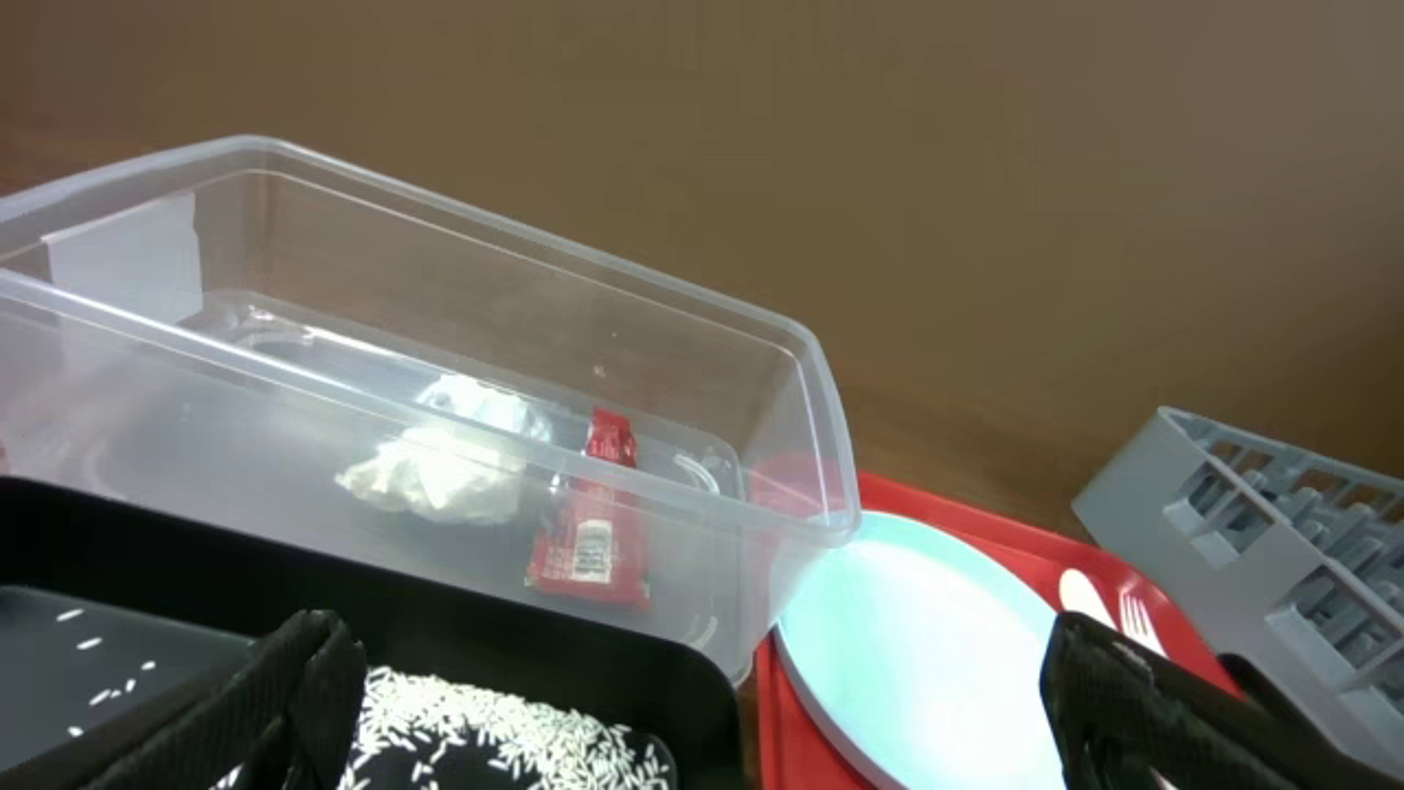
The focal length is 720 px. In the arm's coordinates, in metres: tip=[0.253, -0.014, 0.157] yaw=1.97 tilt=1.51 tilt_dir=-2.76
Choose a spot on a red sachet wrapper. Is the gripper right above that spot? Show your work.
Red sachet wrapper: pixel (586, 551)
Where the gripper would land: below the picture
Gap right in the picture ≈ -0.005 m
Gap up in the picture ≈ 0.130 m
Picture right, in the arm's axes = (cos(yaw), sin(yaw)) = (cos(1.97), sin(1.97)) = (-0.389, 0.921)
Picture up, in the arm's axes = (-sin(yaw), cos(yaw)) = (-0.921, -0.389)
Move = gap right × picture right + gap up × picture up = -0.005 × (-0.389, 0.921) + 0.130 × (-0.921, -0.389) = (-0.118, -0.055) m
New position = tip + move = (0.253, -0.014) + (-0.118, -0.055) = (0.135, -0.069) m
Length of the move = √((-0.118)² + (-0.055)²) = 0.130 m
Lined up (within 0.02 m)? 0.130 ≥ 0.02, so no
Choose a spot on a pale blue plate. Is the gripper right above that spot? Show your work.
Pale blue plate: pixel (913, 626)
Where the gripper would land: below the picture
Gap right in the picture ≈ 0.176 m
Gap up in the picture ≈ 0.197 m
Picture right, in the arm's axes = (cos(yaw), sin(yaw)) = (cos(1.97), sin(1.97)) = (-0.389, 0.921)
Picture up, in the arm's axes = (-sin(yaw), cos(yaw)) = (-0.921, -0.389)
Move = gap right × picture right + gap up × picture up = 0.176 × (-0.389, 0.921) + 0.197 × (-0.921, -0.389) = (-0.250, 0.085) m
New position = tip + move = (0.253, -0.014) + (-0.250, 0.085) = (0.003, 0.071) m
Length of the move = √((-0.250)² + 0.085²) = 0.264 m
Lined up (within 0.02 m)? 0.264 ≥ 0.02, so no
